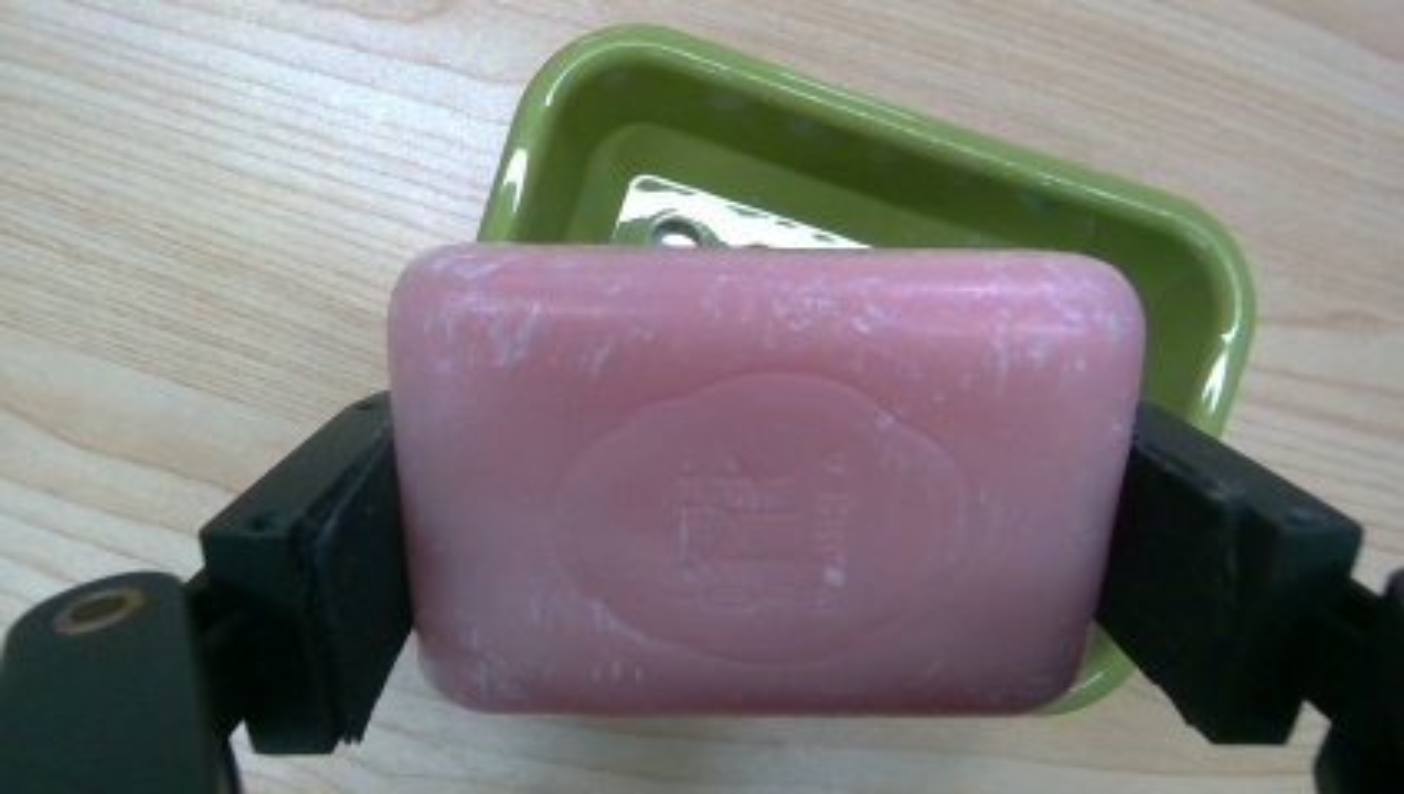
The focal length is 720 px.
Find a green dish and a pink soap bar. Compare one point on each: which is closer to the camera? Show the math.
Green dish: pixel (680, 143), depth ~ 13.8 cm
Pink soap bar: pixel (763, 454), depth ~ 6.8 cm
Comparison: 6.8 < 13.8
Closer to the camera: pink soap bar
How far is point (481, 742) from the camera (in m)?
0.152
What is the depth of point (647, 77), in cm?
11.9
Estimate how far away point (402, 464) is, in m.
0.073
